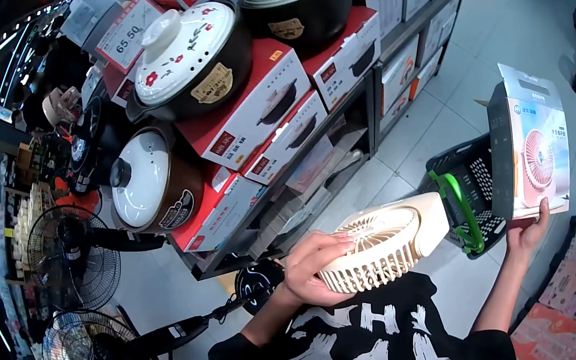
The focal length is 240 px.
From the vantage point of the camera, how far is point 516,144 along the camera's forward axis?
0.840 ft

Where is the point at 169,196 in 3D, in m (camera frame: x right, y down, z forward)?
(-0.216, 0.028, 0.392)

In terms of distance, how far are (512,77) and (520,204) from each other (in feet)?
0.787

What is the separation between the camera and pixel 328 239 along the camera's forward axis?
283mm

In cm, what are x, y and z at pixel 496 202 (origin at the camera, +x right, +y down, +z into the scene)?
(38.7, 4.2, 31.5)

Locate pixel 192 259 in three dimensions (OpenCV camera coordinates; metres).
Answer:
(-0.299, 0.237, 0.652)

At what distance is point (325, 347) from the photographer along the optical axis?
0.753 feet

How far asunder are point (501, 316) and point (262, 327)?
0.443 m

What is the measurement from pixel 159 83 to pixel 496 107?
1.847 ft

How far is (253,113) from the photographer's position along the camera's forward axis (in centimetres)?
39.9

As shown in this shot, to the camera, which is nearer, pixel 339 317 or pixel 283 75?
pixel 339 317

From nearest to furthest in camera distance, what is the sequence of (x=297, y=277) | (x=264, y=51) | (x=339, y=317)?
(x=297, y=277) < (x=339, y=317) < (x=264, y=51)

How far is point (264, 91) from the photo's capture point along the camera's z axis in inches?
14.78

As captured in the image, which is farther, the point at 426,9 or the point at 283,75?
the point at 426,9

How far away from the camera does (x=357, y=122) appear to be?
3.037 ft

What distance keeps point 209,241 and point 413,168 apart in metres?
1.240

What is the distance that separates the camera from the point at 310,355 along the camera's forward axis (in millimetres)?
216

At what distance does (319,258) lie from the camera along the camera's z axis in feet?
0.840

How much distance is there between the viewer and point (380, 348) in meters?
0.224

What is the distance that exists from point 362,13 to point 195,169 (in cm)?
49.2

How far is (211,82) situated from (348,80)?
36.7cm

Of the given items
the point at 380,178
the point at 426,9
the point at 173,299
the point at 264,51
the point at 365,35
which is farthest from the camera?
the point at 173,299

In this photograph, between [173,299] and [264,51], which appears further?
[173,299]
